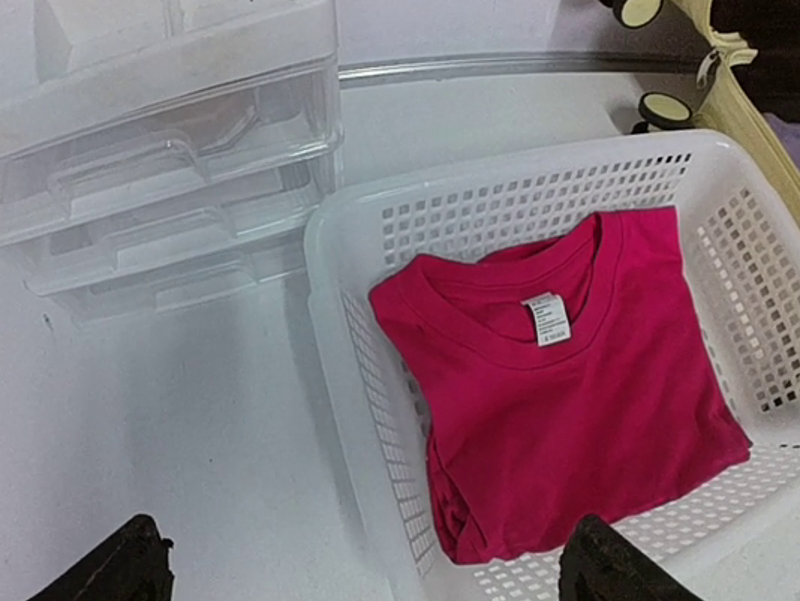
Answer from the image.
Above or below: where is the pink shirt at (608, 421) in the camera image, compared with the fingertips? The pink shirt at (608, 421) appears above the fingertips in the camera image.
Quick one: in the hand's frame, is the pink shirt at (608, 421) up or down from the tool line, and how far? It's 126 mm down in the gripper's frame.
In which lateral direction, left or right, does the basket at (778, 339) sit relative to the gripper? My answer: right.
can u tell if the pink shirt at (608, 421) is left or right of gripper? Going by the photo, right.
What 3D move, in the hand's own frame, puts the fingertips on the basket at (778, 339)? Shift 310 mm right, 78 mm down and 194 mm forward.
